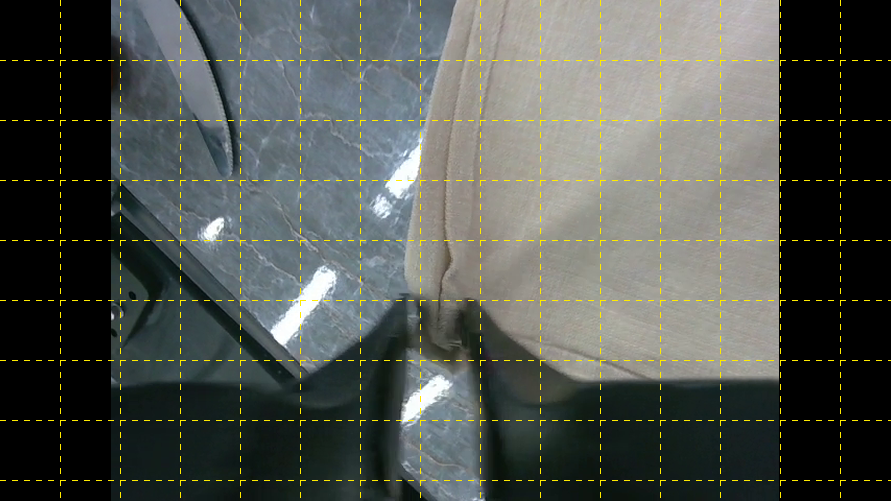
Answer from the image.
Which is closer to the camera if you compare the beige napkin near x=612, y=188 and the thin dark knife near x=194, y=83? The beige napkin
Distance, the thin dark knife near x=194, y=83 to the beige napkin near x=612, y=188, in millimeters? 196 mm
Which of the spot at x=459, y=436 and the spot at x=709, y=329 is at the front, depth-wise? The spot at x=709, y=329
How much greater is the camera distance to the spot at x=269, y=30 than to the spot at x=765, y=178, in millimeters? 42 mm
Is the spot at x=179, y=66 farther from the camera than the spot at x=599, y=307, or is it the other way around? The spot at x=179, y=66
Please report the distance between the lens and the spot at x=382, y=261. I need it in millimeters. 195 mm
